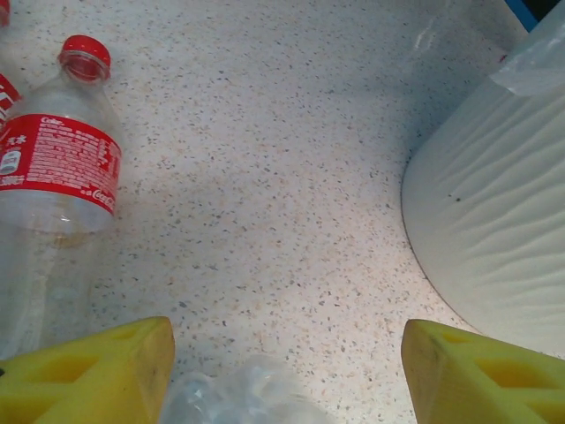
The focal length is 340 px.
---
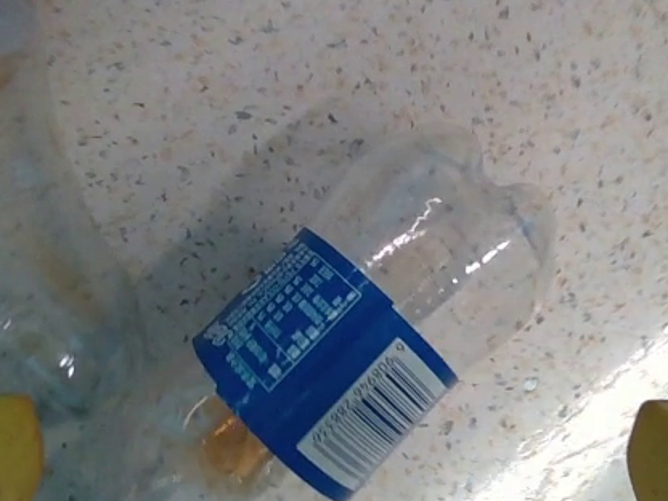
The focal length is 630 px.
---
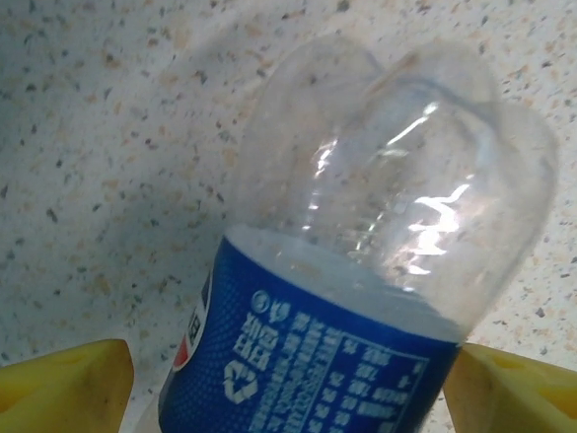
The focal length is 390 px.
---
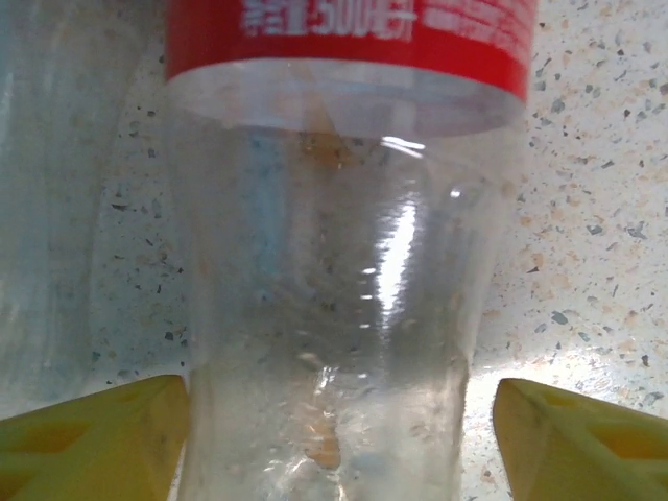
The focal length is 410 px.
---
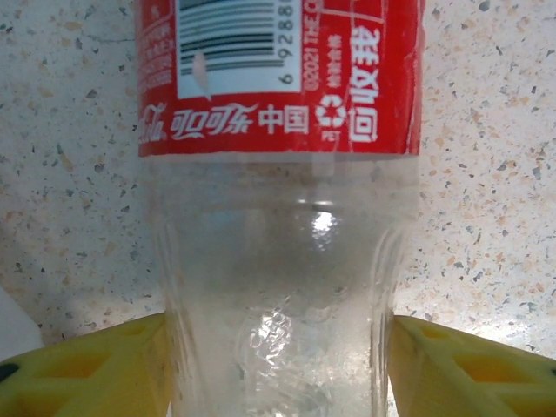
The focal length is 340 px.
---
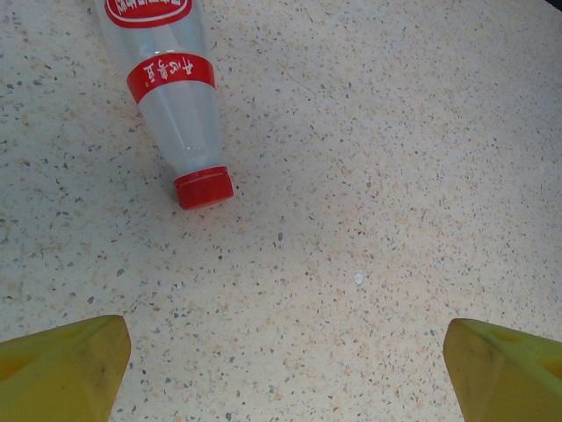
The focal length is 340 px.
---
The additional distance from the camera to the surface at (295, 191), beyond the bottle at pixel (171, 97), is 6.0 cm.
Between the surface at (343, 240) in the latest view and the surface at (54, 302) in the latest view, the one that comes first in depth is the surface at (54, 302) in the latest view.
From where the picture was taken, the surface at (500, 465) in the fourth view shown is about 11.9 cm away.
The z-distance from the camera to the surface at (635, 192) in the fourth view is 11.0 cm.
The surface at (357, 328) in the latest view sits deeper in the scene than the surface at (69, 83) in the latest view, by 3.5 cm.
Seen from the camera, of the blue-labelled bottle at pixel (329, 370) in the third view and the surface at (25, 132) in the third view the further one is the surface at (25, 132) in the third view.
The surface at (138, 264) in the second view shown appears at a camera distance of 19.8 cm.
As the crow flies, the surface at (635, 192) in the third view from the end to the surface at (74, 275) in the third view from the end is 15.4 cm.
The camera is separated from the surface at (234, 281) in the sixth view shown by 20.1 cm.
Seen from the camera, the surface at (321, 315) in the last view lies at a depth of 21.8 cm.
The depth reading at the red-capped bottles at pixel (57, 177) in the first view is 17.2 cm.
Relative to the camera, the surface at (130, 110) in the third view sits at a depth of 10.8 cm.
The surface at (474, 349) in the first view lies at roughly 7.2 cm from the camera.
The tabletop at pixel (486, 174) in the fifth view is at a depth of 11.2 cm.
